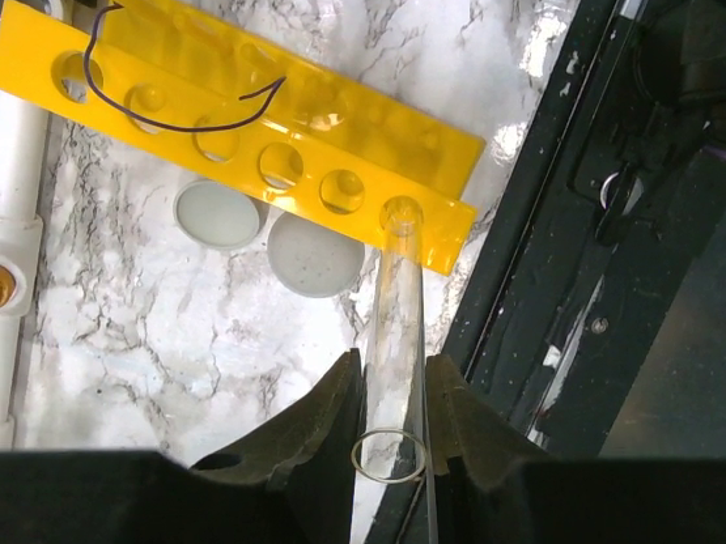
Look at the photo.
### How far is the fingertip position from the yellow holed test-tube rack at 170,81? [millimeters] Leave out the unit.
178

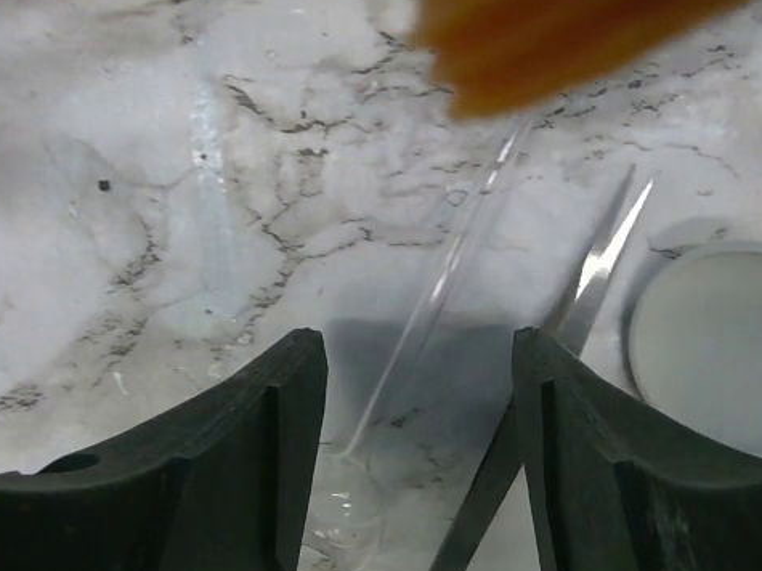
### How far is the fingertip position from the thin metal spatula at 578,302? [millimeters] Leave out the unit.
42

